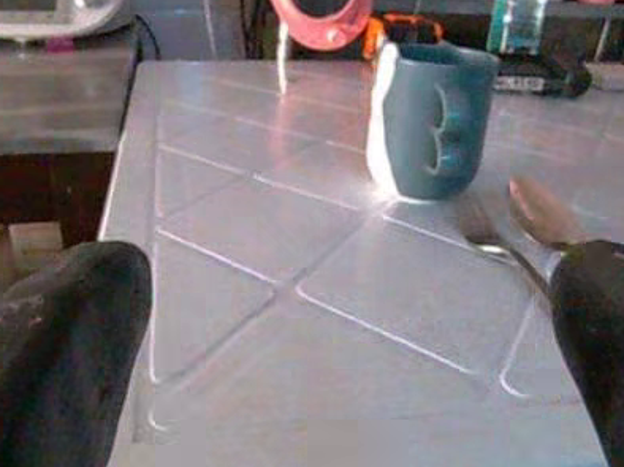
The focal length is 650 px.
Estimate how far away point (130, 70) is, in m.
0.75
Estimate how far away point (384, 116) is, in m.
0.39
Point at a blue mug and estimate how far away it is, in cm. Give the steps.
Pixel: (431, 91)
Endpoints: (370, 110), (485, 132)
Size in pixels = √((485 − 370)² + (132 − 110)²) = 117 px
Real size ≈ 7.2 cm
Distance from the camera = focal length × real size / size in pixels = 650 × 7.2 / 117 = 40.0 cm
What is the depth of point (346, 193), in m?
0.42
